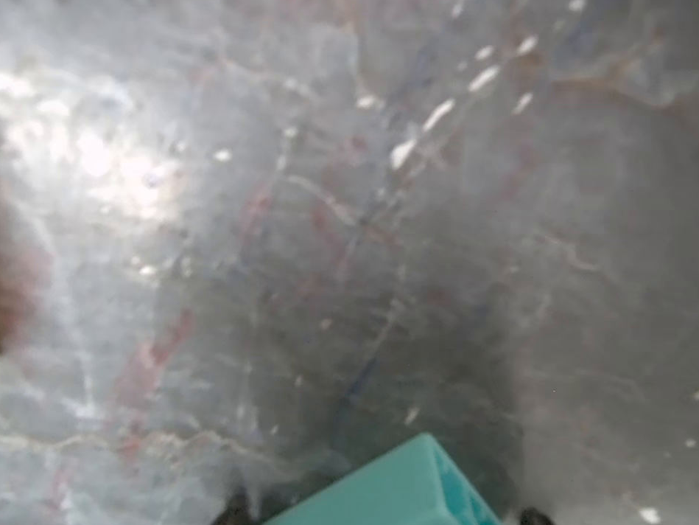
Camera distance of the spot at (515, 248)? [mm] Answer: I'd estimate 73 mm.
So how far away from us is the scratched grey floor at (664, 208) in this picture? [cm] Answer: Approximately 7.0 cm.
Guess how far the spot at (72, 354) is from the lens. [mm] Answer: Roughly 79 mm.
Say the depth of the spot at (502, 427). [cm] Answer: Maybe 8.9 cm.
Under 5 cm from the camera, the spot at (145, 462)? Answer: no
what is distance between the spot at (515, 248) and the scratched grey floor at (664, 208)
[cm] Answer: It comes to 2.3 cm.
